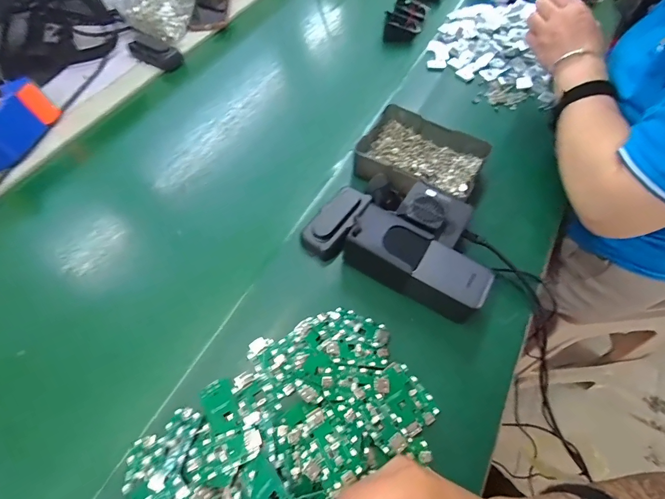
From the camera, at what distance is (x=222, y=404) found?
0.35m

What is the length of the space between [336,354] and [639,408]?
1139mm

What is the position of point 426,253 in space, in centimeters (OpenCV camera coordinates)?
(10.2, 0.5, 39.1)

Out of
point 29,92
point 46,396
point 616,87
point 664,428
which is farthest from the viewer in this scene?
point 664,428

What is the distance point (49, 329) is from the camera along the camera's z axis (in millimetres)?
635

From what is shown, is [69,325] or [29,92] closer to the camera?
[29,92]

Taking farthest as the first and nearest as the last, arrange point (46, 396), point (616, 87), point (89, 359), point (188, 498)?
point (89, 359) > point (46, 396) > point (616, 87) > point (188, 498)

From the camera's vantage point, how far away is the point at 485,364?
0.38 m

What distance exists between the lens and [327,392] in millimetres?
351

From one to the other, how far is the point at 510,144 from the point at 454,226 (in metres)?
0.21

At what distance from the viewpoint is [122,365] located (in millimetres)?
734

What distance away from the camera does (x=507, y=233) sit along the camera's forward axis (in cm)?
49.2

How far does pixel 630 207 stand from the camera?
0.39m

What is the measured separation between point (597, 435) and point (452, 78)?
102.7 centimetres

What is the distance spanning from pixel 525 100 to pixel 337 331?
51.6 cm

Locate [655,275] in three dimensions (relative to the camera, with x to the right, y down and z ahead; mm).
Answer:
(470, 38, 525)

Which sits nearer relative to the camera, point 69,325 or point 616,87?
point 616,87

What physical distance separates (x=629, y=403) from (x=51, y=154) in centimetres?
149.6

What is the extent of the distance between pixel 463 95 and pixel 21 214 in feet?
2.48

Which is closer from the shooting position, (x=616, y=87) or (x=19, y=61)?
(x=616, y=87)

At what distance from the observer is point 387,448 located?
328 millimetres

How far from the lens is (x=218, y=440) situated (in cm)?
33.2

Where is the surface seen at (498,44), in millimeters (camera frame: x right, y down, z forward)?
(300, -371, 655)
